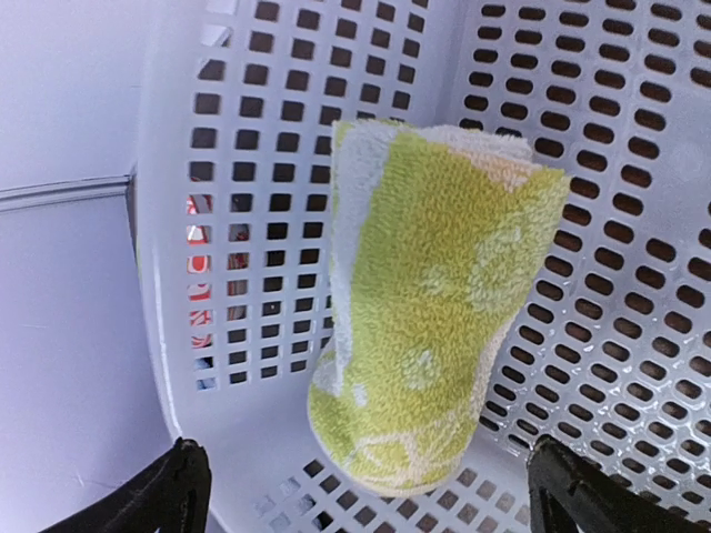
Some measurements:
When you look at this picture and think about how far things are from the camera, which would you say is nearer, point (319, 76) or point (512, 328)?
(a) point (512, 328)
(b) point (319, 76)
b

Find the depth of point (428, 123).
(a) 137 mm
(b) 232 mm
a

Estimate how far from the lens point (554, 328) is.
(a) 126 mm
(b) 272 mm
a

Say which is more distant from the camera: point (49, 319) or point (374, 192).
(a) point (374, 192)
(b) point (49, 319)
b

How far does point (554, 328) sit from point (49, 319)?
(a) 677 mm
(b) 165 mm
(c) 334 mm
(d) 1372 mm
a

Could you check if point (542, 313) is closer to the camera than 60 mm?
(a) Yes
(b) No
b

